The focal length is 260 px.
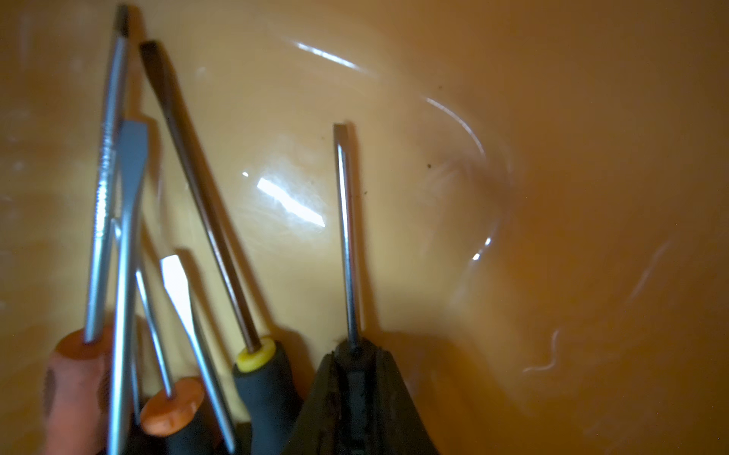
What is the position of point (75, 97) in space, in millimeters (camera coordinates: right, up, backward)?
(-82, 34, -74)

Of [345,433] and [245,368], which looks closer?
[345,433]

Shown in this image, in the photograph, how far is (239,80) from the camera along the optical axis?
0.075 meters

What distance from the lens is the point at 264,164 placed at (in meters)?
0.082

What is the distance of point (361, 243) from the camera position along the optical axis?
81 millimetres

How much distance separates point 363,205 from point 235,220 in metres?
0.044

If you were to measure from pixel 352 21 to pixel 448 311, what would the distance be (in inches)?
3.40

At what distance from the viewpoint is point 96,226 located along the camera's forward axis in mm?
81

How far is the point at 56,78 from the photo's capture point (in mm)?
72

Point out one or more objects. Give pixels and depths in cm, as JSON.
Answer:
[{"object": "thin screwdriver", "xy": [344, 220], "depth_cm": 7.6}, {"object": "box", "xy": [553, 157], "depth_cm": 7.0}, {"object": "yellow-collared black screwdriver", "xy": [260, 378], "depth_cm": 8.5}]

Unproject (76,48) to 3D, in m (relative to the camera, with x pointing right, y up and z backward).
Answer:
(-0.079, 0.046, -0.071)

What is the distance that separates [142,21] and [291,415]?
0.413 ft

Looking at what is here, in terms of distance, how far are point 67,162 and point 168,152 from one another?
29 millimetres

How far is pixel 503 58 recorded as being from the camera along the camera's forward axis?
64 mm

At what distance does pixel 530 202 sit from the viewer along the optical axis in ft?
0.247

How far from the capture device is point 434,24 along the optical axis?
0.064 m

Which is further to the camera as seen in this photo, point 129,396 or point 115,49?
point 129,396
